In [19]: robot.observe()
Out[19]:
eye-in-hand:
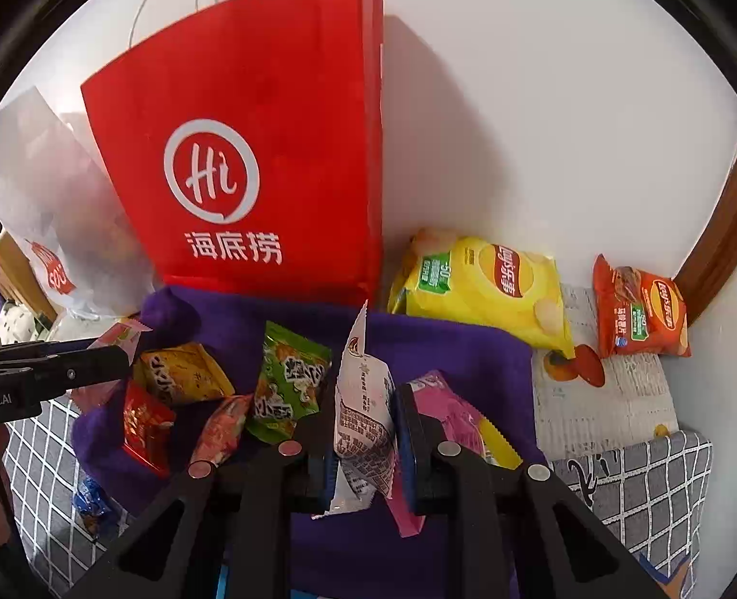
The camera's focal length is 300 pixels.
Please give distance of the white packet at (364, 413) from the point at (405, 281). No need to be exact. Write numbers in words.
Eighteen centimetres.
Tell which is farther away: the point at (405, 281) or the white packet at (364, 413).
The point at (405, 281).
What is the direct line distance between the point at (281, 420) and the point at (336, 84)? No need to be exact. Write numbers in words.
Twenty centimetres.
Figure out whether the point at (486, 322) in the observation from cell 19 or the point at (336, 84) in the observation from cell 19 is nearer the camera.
The point at (336, 84) in the observation from cell 19.
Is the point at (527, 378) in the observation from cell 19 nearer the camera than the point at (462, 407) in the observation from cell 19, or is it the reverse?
The point at (462, 407) in the observation from cell 19.
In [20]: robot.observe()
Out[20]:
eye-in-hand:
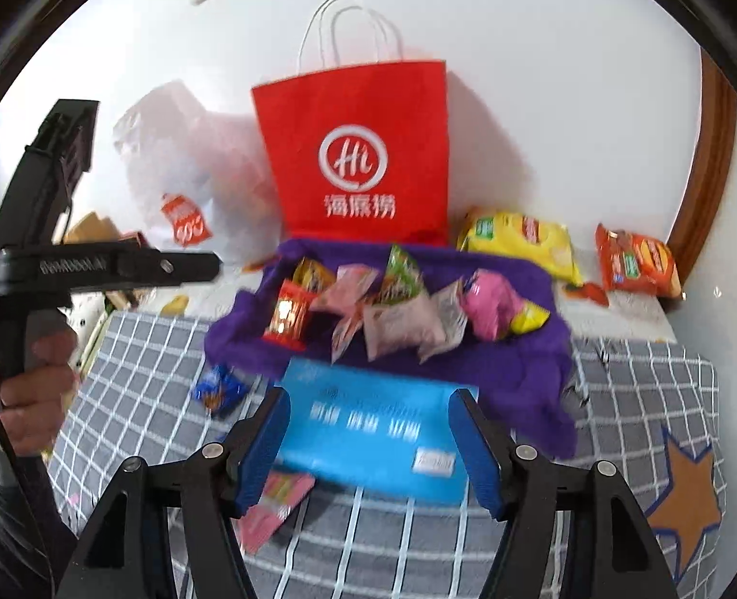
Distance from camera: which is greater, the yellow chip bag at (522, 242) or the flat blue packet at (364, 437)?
The yellow chip bag.
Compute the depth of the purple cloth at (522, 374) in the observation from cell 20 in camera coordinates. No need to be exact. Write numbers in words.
Twenty-five centimetres.
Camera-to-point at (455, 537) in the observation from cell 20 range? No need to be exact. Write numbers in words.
Sixteen centimetres.
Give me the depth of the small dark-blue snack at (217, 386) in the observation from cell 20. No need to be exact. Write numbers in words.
Twenty-seven centimetres.
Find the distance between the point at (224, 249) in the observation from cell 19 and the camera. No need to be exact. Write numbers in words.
Twenty-two centimetres.
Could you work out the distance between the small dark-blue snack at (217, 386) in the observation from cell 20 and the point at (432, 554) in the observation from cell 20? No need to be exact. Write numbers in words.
Twenty-six centimetres.
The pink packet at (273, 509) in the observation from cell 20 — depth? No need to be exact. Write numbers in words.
Sixteen centimetres.
